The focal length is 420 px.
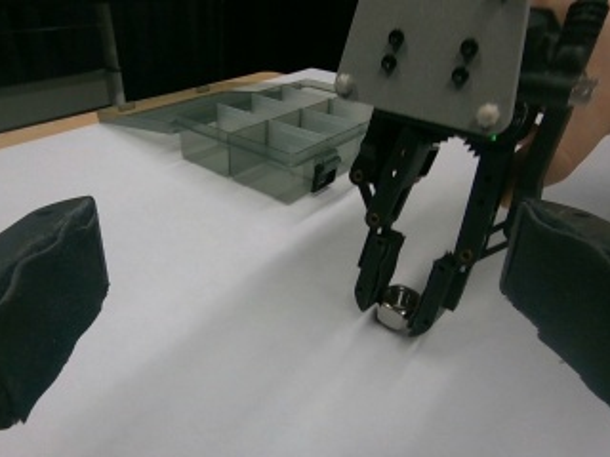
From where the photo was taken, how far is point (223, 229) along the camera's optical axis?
28.2 cm

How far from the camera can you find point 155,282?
0.751ft

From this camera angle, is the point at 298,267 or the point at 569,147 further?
the point at 298,267

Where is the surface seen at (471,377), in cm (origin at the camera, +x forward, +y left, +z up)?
(19.4, -7.6, -6.8)

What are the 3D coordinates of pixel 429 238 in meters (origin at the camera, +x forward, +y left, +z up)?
(0.294, -0.086, -0.007)

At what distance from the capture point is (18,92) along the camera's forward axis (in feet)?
3.38

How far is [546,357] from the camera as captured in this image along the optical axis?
0.21m

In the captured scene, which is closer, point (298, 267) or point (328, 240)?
point (298, 267)

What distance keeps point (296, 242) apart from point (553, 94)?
6.56 inches

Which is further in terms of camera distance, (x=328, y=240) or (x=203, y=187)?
(x=203, y=187)

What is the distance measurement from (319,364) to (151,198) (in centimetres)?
19.0

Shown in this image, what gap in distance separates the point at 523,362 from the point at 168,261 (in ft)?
0.65

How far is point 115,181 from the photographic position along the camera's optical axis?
32.6 centimetres

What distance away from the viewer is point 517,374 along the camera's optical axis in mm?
198

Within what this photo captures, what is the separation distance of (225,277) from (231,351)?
0.182 feet

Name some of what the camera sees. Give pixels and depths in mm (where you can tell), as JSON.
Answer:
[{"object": "nut", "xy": [393, 307], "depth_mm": 208}, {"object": "box", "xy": [271, 143]}]

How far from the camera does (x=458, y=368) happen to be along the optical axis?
0.20m

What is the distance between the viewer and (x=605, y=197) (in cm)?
37.6
